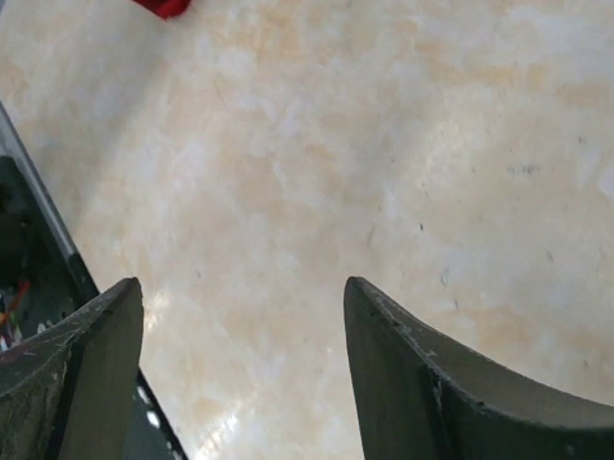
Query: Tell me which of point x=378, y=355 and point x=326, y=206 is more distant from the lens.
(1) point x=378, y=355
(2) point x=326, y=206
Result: 2
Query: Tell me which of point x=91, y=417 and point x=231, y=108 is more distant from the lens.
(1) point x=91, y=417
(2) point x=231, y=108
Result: 2
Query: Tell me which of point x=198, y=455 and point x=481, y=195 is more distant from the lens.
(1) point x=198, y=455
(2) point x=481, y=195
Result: 1
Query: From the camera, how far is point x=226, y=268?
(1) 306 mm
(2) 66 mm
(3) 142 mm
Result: 1
